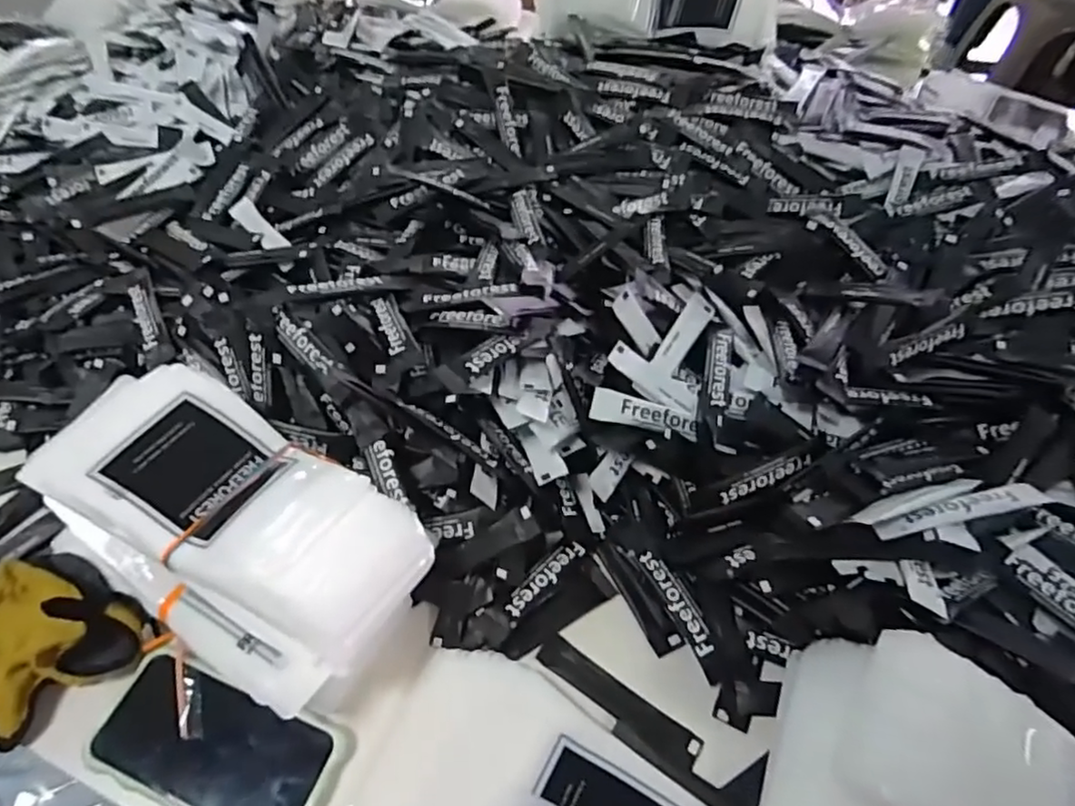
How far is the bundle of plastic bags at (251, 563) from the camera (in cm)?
43.4
